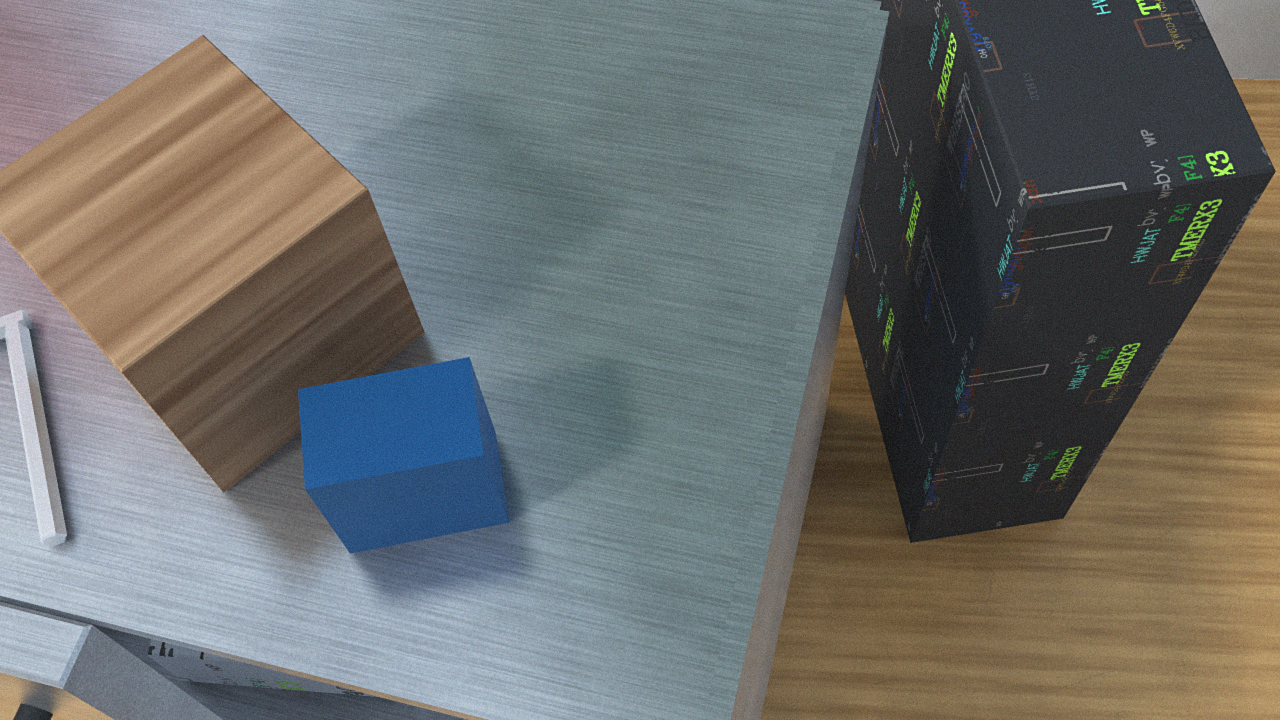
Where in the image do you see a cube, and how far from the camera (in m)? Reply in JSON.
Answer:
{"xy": [210, 255], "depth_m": 0.253}

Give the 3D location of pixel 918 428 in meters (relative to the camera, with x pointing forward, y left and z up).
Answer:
(0.482, -0.101, -0.025)

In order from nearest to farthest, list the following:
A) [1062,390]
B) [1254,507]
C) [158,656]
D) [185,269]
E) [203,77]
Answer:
[185,269]
[203,77]
[1062,390]
[158,656]
[1254,507]

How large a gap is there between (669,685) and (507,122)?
0.150 meters

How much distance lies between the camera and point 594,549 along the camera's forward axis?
0.922 ft

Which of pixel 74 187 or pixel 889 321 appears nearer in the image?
pixel 74 187

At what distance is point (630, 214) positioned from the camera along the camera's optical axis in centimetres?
32.2

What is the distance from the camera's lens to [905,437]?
1.661 feet

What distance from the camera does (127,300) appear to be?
0.249 meters

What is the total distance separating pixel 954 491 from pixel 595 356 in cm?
22.6

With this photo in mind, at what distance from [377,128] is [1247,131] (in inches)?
8.66

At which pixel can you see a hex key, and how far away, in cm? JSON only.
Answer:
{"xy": [34, 427], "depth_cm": 29.7}

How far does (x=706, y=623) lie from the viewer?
272mm

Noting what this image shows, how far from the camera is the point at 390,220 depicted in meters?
0.325

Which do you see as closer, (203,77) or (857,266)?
(203,77)

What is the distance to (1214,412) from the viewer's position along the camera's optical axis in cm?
54.9

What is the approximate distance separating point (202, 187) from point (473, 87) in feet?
0.329

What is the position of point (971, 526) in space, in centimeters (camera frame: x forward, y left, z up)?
(52.1, -13.1, -6.6)

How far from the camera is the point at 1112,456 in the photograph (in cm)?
54.2
